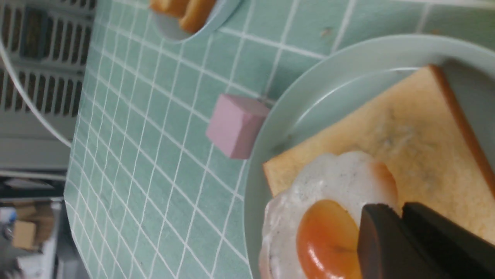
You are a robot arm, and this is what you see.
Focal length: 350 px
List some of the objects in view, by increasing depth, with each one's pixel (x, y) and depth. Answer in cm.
- orange-brown food piece: [327, 236]; 13.3 cm
- bread slice: [417, 126]; 15.5 cm
- light green plate: [336, 86]; 20.8 cm
- pink cube: [236, 122]; 23.2 cm
- white bowl: [168, 26]; 34.8 cm

